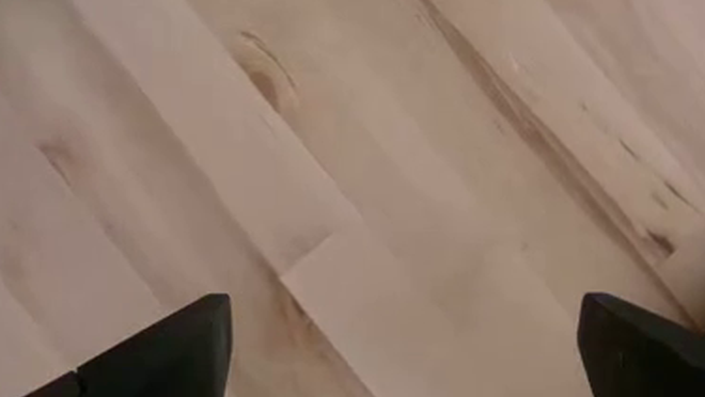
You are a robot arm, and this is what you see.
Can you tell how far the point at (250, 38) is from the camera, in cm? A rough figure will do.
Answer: 28 cm from the camera.
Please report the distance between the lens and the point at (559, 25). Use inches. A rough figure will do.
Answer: It's 12 in away.
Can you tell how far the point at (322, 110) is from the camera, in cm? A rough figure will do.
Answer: Depth: 28 cm.
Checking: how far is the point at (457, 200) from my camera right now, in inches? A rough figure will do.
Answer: 11 in or so.
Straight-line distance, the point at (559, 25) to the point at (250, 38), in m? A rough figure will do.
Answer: Roughly 0.15 m in a straight line.
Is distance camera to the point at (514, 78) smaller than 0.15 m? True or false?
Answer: false
